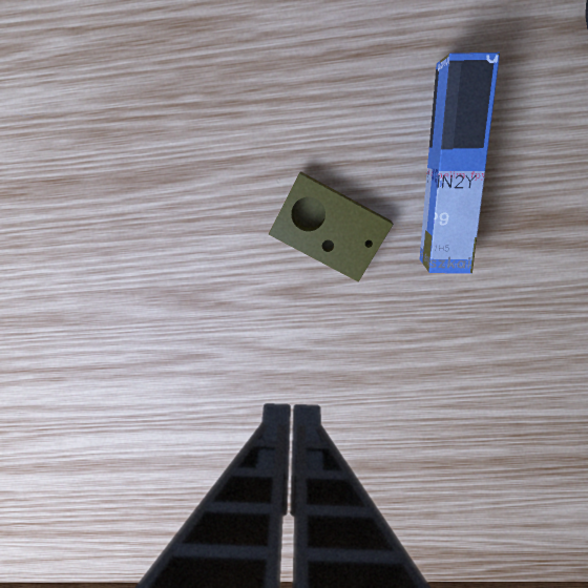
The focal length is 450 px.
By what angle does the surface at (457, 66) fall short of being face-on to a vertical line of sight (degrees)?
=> 0°
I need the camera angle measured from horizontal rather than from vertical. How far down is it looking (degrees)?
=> 71°
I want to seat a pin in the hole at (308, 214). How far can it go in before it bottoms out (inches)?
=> 0.7 inches
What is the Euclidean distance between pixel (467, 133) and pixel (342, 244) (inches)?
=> 4.8 inches
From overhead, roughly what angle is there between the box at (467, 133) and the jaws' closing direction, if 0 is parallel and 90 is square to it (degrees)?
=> 88°
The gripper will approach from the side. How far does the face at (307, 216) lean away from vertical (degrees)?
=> 90°
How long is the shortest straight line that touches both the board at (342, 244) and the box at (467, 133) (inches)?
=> 1.0 inches
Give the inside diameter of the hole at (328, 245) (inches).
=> 0.4 inches
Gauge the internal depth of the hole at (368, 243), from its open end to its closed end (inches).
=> 0.4 inches
